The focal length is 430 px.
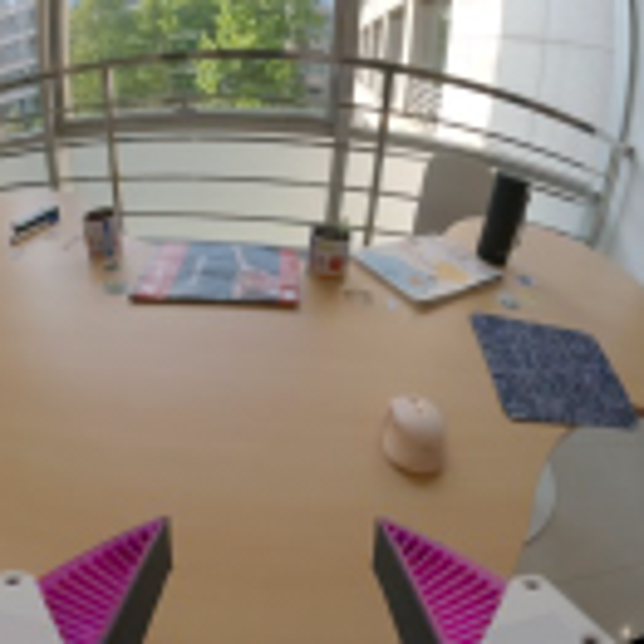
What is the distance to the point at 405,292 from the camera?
758mm

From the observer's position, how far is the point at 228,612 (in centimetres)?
30.7

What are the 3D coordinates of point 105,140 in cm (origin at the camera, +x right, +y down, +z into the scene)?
(-107.5, -97.7, 188.0)

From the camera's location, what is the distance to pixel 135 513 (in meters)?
0.37

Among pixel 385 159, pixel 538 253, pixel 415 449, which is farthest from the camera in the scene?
pixel 385 159

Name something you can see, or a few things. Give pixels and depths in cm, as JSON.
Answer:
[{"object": "large rounded wooden table", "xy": [164, 435], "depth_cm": 46.0}, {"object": "cup", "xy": [331, 253], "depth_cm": 73.8}, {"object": "dark mouse mat", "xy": [553, 371], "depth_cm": 64.3}]

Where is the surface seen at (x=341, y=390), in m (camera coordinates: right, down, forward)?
(0.026, 0.088, 0.554)

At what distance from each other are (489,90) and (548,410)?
1760 millimetres

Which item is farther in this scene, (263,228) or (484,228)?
(263,228)

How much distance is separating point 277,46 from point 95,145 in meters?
1.07

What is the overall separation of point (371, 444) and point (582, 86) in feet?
9.46

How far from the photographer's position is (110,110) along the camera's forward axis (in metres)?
1.77

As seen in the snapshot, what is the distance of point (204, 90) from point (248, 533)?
199.9cm

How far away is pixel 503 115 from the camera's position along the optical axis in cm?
189.1

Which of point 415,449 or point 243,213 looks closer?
point 415,449

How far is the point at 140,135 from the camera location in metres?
1.90

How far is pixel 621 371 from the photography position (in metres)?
0.68

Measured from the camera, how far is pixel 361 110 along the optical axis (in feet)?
6.07
